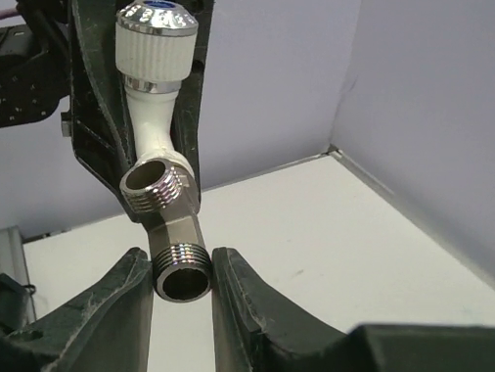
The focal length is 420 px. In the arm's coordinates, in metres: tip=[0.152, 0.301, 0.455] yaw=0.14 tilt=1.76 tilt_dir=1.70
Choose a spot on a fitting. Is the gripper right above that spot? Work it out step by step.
Fitting: pixel (159, 189)
Where the gripper would land: (182, 253)
Offset right in the picture ≈ -0.007 m
Offset up in the picture ≈ 0.014 m
Picture right, in the arm's axes = (cos(yaw), sin(yaw)) = (cos(0.14), sin(0.14)) = (0.990, 0.140)
Picture up, in the arm's axes = (-sin(yaw), cos(yaw)) = (-0.140, 0.990)
Move = offset right × picture right + offset up × picture up = -0.007 × (0.990, 0.140) + 0.014 × (-0.140, 0.990) = (-0.009, 0.013) m
New position = tip + move = (0.152, 0.301) + (-0.009, 0.013) = (0.143, 0.314) m
Length of the move = √((-0.009)² + 0.013²) = 0.016 m
Lined up (within 0.02 m)? 0.016 < 0.02, so yes
